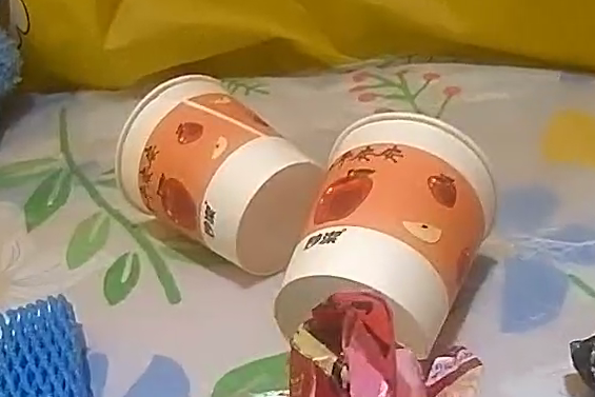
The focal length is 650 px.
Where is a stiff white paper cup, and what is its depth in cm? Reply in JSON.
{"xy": [225, 180], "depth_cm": 24.9}
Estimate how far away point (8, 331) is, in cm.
22.0
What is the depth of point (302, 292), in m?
0.20
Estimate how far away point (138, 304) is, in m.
0.26
